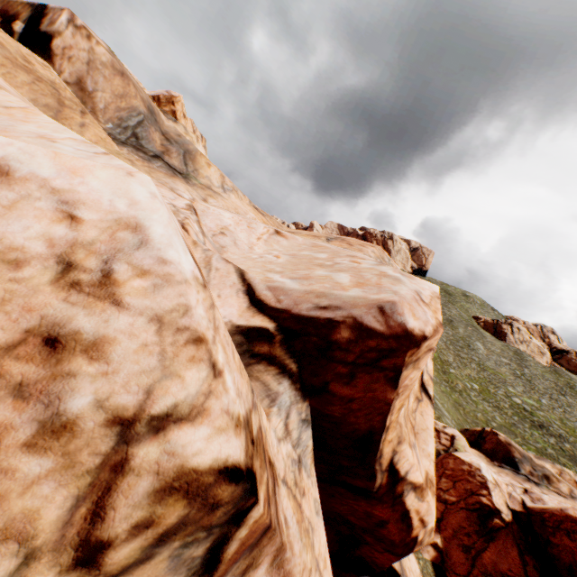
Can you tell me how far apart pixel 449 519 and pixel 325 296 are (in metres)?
19.2

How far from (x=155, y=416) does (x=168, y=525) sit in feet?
3.42

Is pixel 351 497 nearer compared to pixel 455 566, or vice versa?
pixel 351 497

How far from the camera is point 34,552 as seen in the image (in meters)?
2.32

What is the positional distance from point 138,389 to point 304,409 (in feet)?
12.5

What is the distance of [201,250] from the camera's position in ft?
20.8

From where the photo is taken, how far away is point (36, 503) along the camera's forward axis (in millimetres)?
2395

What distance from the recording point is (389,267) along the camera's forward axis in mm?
8328

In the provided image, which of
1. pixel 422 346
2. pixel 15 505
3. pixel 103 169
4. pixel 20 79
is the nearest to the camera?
pixel 15 505

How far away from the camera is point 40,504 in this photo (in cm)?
240

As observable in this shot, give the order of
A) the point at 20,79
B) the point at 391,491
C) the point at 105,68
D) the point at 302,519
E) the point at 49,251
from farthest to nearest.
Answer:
the point at 105,68, the point at 20,79, the point at 391,491, the point at 302,519, the point at 49,251

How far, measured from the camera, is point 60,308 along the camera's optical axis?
2.84m

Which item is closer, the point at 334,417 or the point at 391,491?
the point at 334,417

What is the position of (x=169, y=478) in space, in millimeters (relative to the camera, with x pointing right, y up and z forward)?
(-1197, -1916, 2912)

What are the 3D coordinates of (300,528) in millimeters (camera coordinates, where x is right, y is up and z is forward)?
(202, -3985, 4785)

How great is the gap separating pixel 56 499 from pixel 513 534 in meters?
23.1

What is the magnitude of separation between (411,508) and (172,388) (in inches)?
319

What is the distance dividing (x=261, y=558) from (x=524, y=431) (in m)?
44.7

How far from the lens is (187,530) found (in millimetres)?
3006

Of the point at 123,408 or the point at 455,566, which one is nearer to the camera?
the point at 123,408

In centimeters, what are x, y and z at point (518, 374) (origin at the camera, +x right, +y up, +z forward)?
(4087, -1528, 5119)

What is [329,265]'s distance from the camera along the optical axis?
851 centimetres

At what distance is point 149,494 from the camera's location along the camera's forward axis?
279cm
